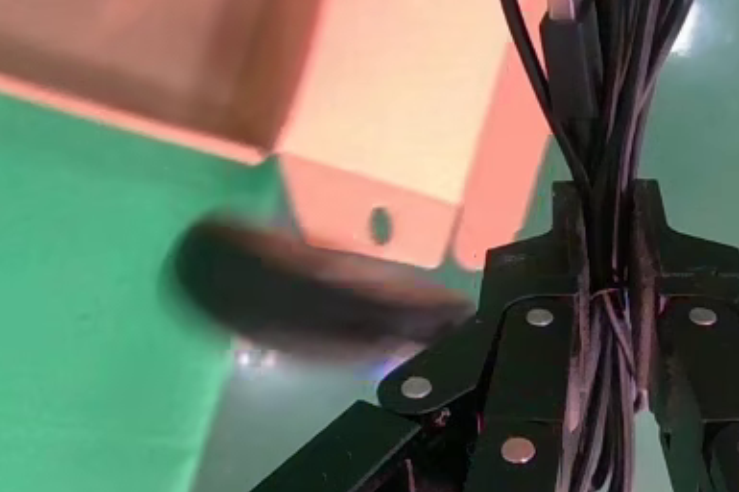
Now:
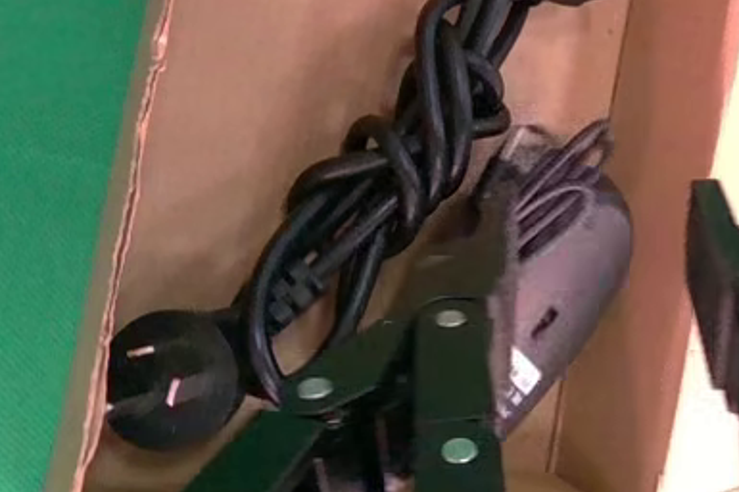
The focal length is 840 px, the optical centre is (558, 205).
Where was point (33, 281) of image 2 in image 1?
out of view
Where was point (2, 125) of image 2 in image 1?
out of view
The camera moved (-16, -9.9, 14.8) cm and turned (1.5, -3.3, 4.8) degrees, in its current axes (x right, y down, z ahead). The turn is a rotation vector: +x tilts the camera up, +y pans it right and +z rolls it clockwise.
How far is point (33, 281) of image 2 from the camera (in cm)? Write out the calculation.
Match in image 1: out of view, so can't triangulate
Depth by eye ~ 21.7 cm
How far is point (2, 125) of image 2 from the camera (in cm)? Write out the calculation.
Match in image 1: out of view, so can't triangulate
Depth by eye ~ 21.1 cm
